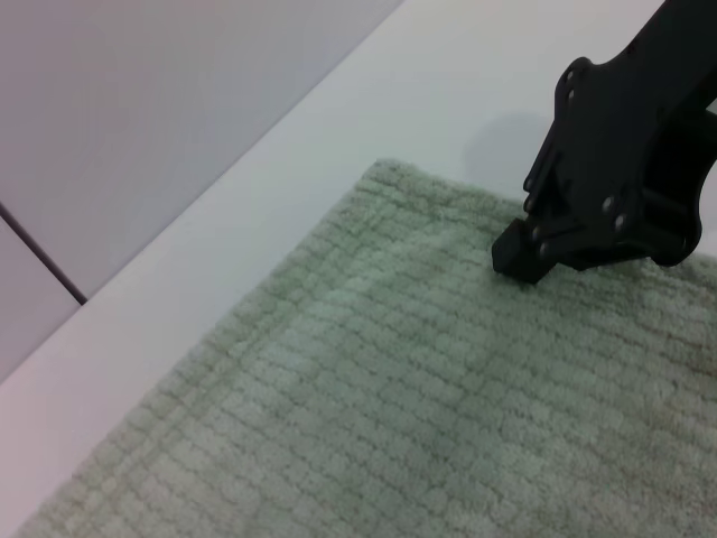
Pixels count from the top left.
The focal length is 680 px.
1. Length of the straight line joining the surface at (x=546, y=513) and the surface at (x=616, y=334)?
0.072 meters
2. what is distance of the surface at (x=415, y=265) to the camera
0.299 meters
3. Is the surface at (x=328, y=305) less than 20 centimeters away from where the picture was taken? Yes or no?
no
